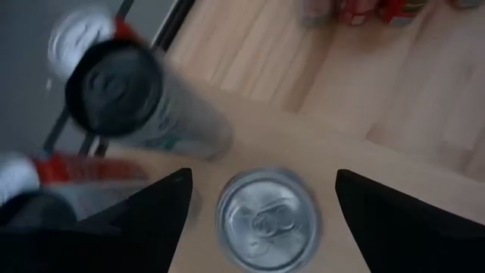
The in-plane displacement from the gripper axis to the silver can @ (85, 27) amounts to 5in to the left and 3in up.
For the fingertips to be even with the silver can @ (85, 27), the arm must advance 3in.
